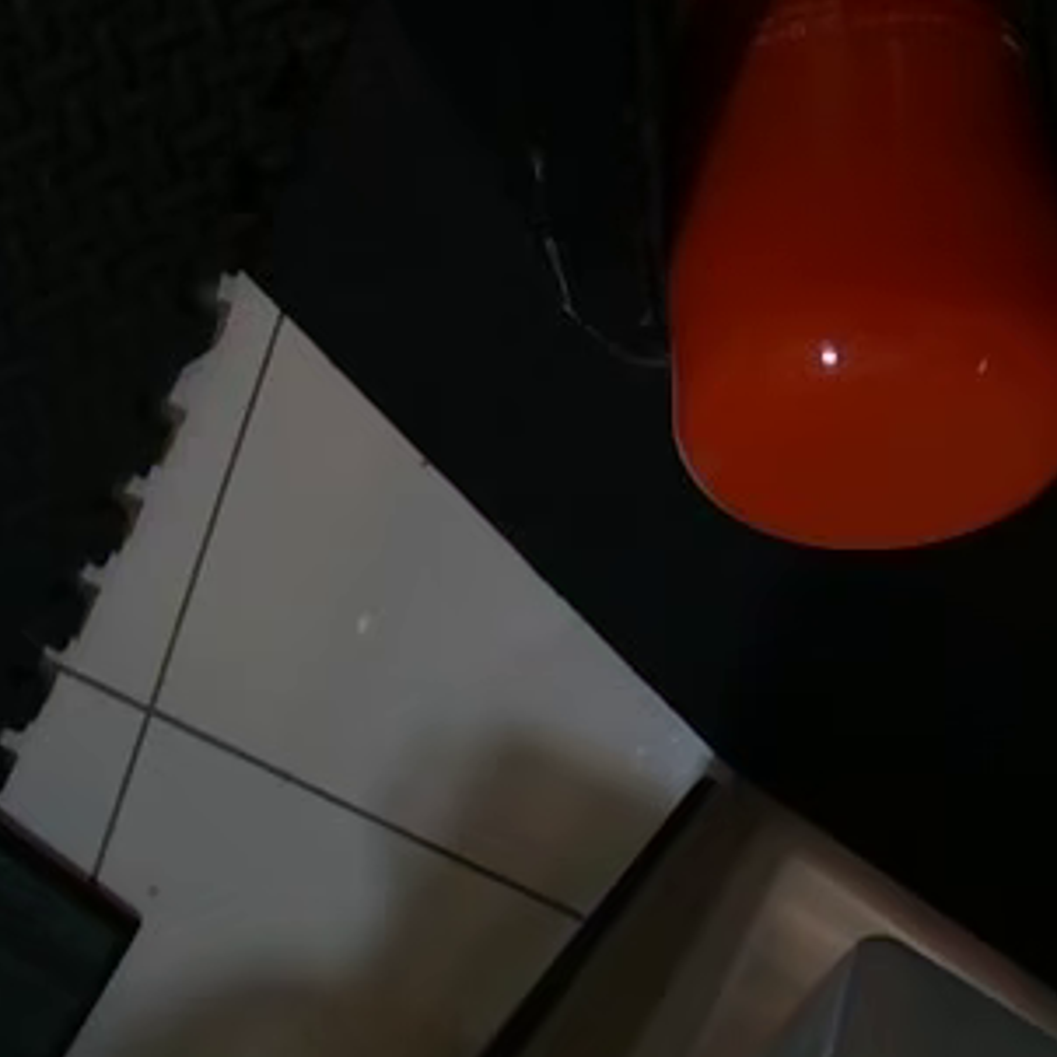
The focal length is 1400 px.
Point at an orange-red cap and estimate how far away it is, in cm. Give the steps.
Position in the image: (873, 285)
Opposite edges: (691, 186), (1050, 165)
Size in pixels = sqrt((1050 - 691)^2 + (186 - 165)^2) = 360 px
Actual size: about 1.9 cm
Distance from the camera = focal length * actual size / size in pixels = 1400 * 1.9 / 360 = 7.4 cm
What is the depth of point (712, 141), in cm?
7.6
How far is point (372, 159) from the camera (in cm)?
67.3
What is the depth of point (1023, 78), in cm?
7.6
